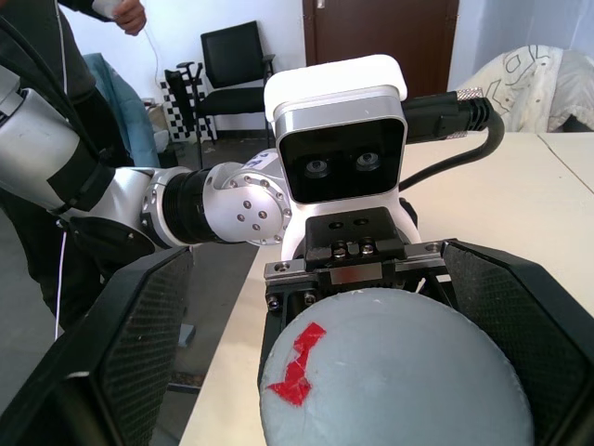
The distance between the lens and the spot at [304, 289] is 13.0 cm.
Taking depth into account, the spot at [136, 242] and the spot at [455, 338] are 25.3 cm apart.
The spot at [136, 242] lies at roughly 27.6 cm from the camera.
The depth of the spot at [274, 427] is 6.7 cm.
